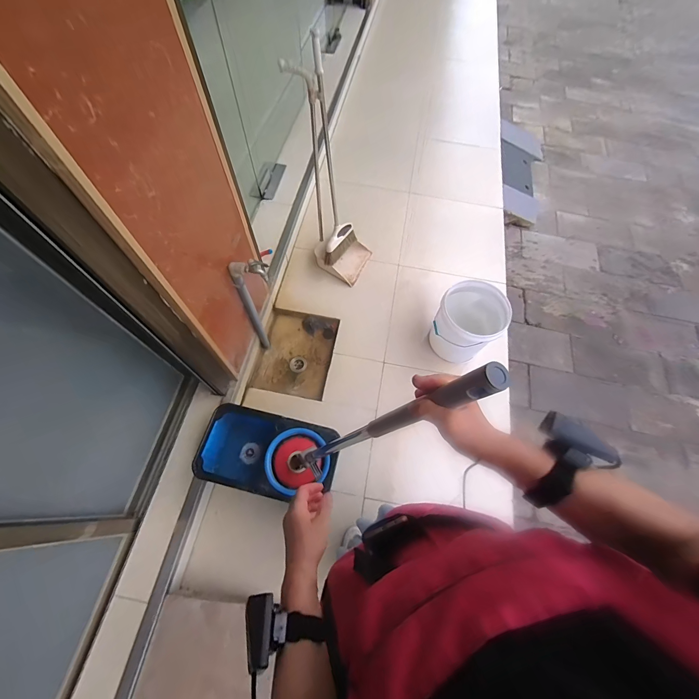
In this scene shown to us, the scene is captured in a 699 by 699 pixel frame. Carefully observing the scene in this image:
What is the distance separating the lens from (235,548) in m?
1.155

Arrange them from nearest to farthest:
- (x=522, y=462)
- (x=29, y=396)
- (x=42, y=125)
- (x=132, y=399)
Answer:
(x=522, y=462), (x=42, y=125), (x=29, y=396), (x=132, y=399)

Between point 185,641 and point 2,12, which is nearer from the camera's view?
point 2,12

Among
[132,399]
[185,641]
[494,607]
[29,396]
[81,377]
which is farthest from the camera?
[132,399]

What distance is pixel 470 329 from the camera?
1.456 m

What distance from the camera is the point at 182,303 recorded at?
862 millimetres

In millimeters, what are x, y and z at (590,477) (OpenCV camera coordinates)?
(250, 133, 338)

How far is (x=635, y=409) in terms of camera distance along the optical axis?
4.667ft

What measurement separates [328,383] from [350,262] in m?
0.667

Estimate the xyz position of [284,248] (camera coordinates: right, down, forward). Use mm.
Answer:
(-333, -516, 1662)

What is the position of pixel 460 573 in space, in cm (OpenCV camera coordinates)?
(9.8, 19.8, 28.9)

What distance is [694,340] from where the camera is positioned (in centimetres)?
156.7

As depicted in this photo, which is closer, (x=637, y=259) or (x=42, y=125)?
(x=42, y=125)

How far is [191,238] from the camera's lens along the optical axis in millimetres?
858

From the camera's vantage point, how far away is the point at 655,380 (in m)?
1.554

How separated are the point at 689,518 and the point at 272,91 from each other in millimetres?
2541

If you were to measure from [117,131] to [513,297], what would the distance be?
1828 mm

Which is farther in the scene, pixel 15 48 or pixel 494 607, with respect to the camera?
pixel 15 48

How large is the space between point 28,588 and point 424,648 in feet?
4.025

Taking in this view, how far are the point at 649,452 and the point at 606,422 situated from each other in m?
0.176

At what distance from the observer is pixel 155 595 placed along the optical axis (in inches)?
38.83

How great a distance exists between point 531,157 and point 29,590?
3.161 metres

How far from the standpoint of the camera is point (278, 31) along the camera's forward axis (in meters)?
1.786
